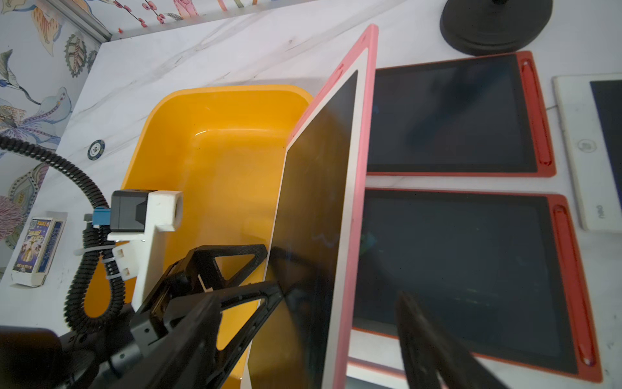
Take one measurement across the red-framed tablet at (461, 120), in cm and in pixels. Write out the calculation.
Real span ≈ 14.4 cm
Edges: (461, 175), (463, 59)
Apparent span = √((463 − 461)² + (175 − 59)²) = 116 px
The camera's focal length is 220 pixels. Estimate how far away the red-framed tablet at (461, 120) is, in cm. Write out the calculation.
Distance = focal length × real span / apparent span = 220 × 14.4 / 116 = 27.3 cm
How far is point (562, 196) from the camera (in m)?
0.211
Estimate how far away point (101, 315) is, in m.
0.168
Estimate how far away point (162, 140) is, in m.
0.326
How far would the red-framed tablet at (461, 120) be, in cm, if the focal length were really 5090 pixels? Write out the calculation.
Distance = focal length × real span / apparent span = 5090 × 14.4 / 116 = 631.9 cm
